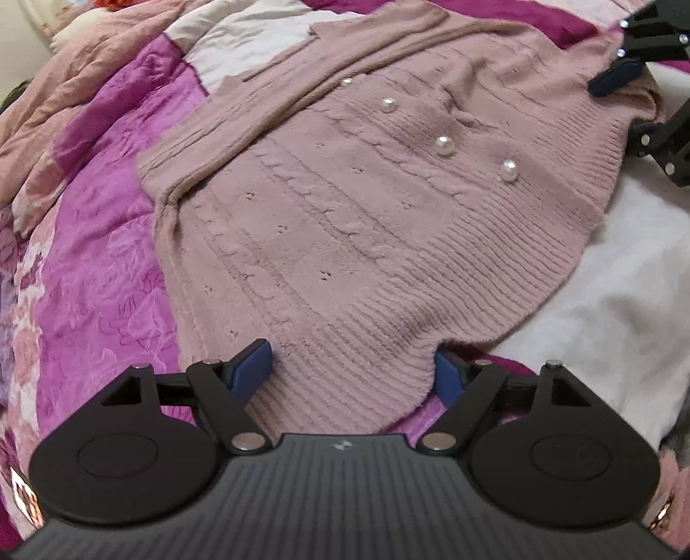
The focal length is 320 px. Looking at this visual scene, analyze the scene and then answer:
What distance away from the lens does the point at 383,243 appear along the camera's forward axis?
0.190 metres

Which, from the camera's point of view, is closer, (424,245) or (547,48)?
(424,245)

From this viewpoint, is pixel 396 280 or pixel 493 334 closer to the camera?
pixel 493 334

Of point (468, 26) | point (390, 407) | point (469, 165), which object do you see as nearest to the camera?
point (390, 407)

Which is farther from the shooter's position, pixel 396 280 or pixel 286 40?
pixel 286 40

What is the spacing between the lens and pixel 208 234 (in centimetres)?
24.4

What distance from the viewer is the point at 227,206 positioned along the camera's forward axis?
0.255 metres

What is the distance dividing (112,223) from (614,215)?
19.42 inches

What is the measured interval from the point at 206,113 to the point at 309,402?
39.9cm

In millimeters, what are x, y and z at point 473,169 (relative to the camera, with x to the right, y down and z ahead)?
(85, -67, 196)

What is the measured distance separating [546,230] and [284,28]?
595mm

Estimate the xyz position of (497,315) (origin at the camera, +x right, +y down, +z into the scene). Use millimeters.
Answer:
(76, 23, 149)

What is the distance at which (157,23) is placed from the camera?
56.9 centimetres

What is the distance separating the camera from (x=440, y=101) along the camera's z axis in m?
0.226

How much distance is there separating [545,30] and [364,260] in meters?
0.378

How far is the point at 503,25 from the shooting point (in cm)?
26.1

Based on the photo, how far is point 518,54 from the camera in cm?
23.9

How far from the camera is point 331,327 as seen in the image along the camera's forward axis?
0.553 ft

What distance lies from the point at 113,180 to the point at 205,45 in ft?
1.372

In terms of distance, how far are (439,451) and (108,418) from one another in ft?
0.250

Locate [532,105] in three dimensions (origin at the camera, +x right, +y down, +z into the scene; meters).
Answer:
(0.152, -0.134, 0.205)

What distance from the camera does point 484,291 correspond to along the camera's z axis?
6.19 inches

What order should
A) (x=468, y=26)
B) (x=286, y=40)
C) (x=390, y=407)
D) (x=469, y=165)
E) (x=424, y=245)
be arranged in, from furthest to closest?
1. (x=286, y=40)
2. (x=468, y=26)
3. (x=469, y=165)
4. (x=424, y=245)
5. (x=390, y=407)
